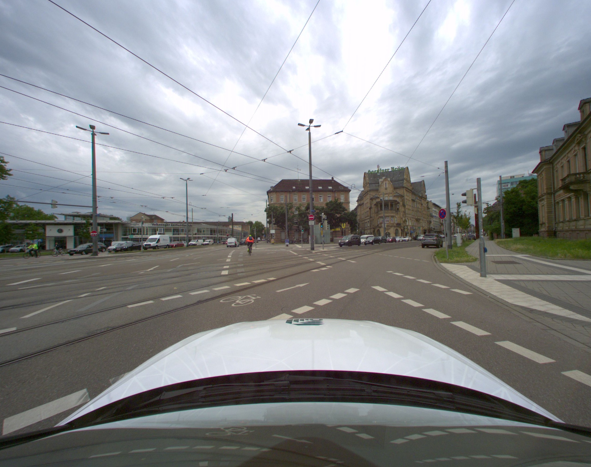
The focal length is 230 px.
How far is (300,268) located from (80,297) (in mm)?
7162

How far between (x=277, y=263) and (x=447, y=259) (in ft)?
30.2

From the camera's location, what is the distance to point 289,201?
221ft

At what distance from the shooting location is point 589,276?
659cm

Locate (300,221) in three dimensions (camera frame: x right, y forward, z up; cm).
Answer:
(136, 6140, 318)

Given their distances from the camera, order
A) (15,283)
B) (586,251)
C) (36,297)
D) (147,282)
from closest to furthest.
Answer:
(36,297) < (147,282) < (15,283) < (586,251)

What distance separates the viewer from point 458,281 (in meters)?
7.19

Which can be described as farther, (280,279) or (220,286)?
(280,279)

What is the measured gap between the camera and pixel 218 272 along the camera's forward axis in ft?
31.2

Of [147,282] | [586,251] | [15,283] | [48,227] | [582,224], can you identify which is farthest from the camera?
[48,227]

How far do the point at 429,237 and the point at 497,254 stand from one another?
38.8 ft

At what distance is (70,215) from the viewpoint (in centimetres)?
6743

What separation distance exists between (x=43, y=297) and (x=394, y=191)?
3104 inches

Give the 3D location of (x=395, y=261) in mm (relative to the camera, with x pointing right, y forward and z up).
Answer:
(5685, 12622, -1553)

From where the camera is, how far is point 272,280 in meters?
7.57

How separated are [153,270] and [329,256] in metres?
10.9

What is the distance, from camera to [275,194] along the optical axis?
67.1 m

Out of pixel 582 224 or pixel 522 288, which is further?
pixel 582 224

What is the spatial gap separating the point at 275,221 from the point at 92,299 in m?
54.4

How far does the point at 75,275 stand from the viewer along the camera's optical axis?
33.3 feet

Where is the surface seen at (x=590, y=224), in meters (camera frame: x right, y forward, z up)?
(27.05, 19.95, 0.79)

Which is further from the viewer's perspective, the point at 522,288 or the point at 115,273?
the point at 115,273

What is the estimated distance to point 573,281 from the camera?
20.3 feet
